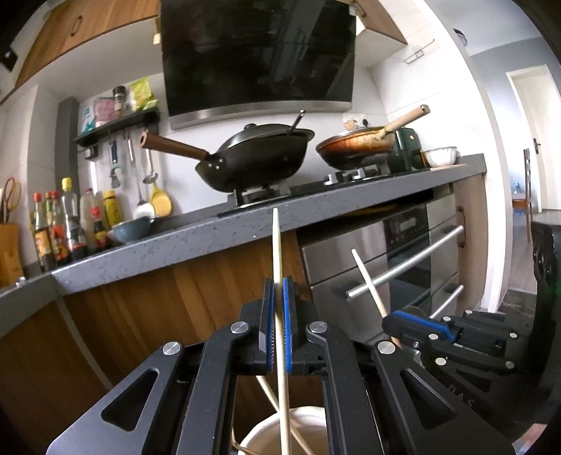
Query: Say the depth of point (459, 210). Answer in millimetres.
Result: 579 mm
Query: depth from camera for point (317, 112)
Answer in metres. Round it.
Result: 1.00 m
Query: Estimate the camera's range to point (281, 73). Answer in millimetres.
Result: 775 mm
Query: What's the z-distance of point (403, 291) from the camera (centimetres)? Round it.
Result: 48 cm
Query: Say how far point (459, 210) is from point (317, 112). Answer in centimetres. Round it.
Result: 81 cm
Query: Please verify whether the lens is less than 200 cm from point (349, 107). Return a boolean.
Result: true
